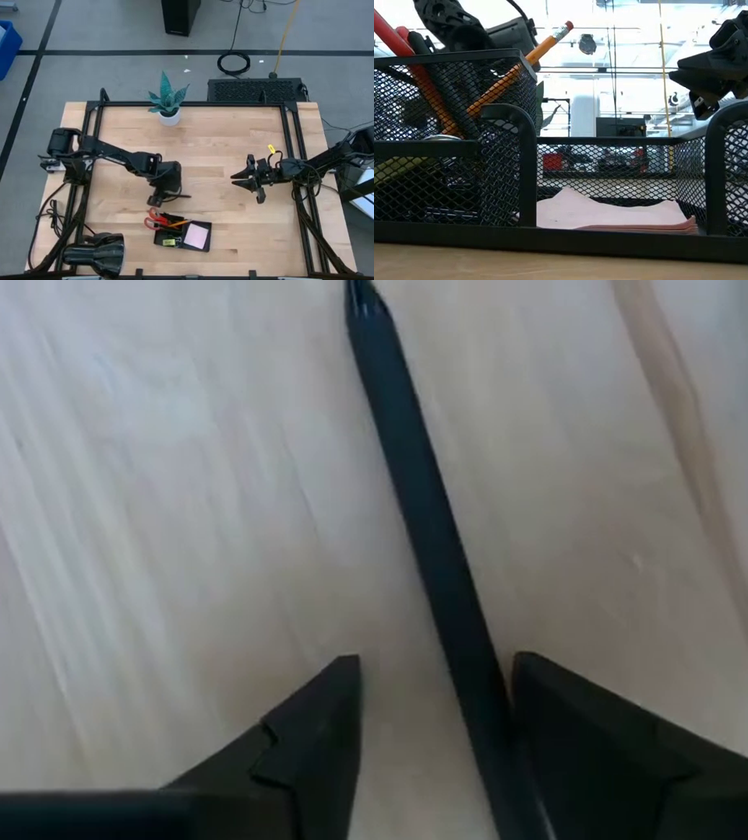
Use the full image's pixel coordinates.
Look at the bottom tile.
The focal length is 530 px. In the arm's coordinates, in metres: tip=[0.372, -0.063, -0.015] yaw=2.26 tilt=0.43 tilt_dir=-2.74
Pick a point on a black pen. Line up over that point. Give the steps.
Black pen: pixel (428, 555)
Where the gripper would land: (433, 670)
Offset right in the image ≈ -0.004 m
Offset up in the image ≈ 0.022 m
Image right, in the arm's axes = (cos(yaw), sin(yaw)) = (cos(2.26), sin(2.26)) = (-0.636, 0.772)
Image up, in the arm's axes = (-sin(yaw), cos(yaw)) = (-0.772, -0.636)
Move = offset right × image right + offset up × image up = -0.004 × (-0.636, 0.772) + 0.022 × (-0.772, -0.636) = (-0.014, -0.017) m
Goal = tip + move = (0.372, -0.063) + (-0.014, -0.017) = (0.358, -0.080) m
Distance to move = √((-0.014)² + (-0.017)²) = 0.022 m
Lined up before moving (within 0.02 m)? 0.022 ≥ 0.02, so no
